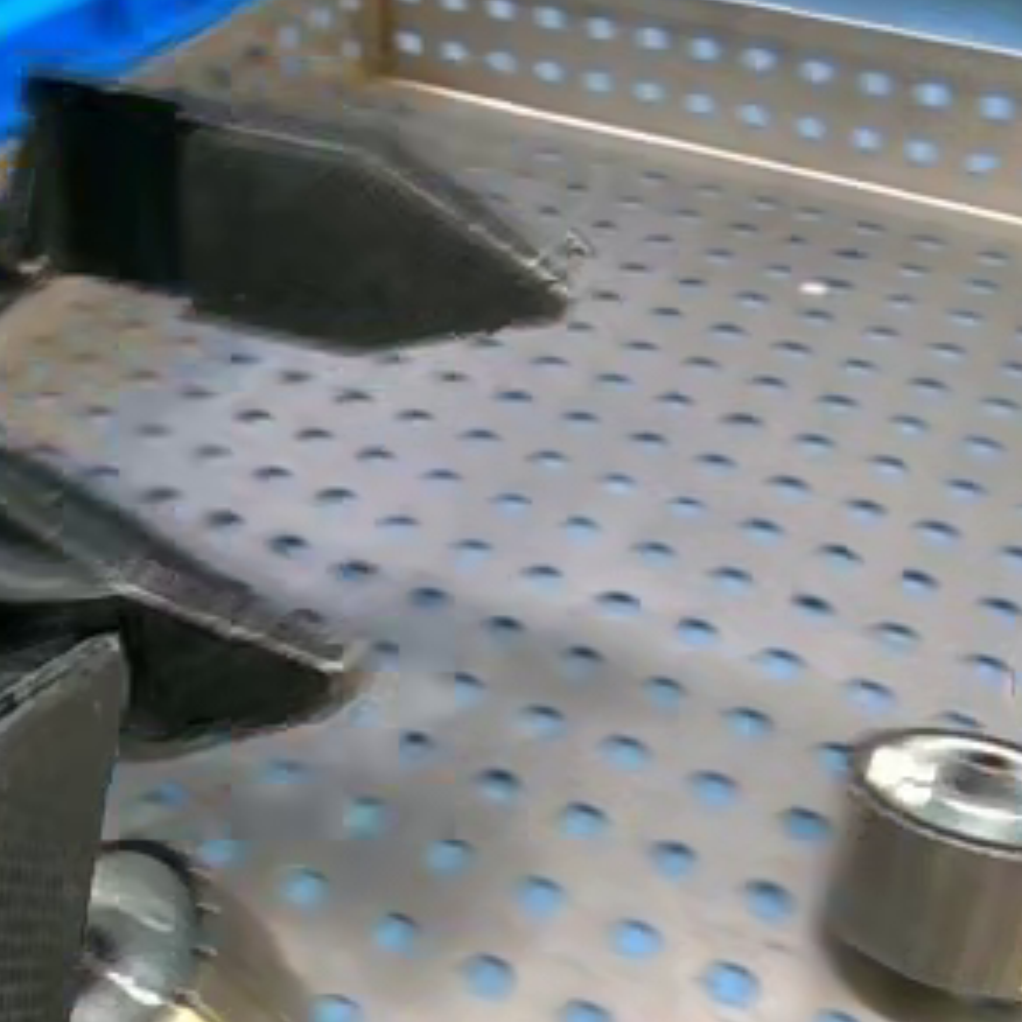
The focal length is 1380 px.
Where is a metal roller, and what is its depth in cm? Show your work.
Location: (964, 883)
Edge pixels: (945, 993), (994, 739)
Apparent size = √((994 − 945)² + (993 − 739)²) = 259 px
Physical size ≈ 3.3 cm
Depth = focal length × physical size ÷ apparent size = 1380 × 3.3 ÷ 259 = 17.6 cm
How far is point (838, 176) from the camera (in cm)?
34.4
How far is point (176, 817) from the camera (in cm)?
20.7
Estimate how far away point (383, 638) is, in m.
0.235
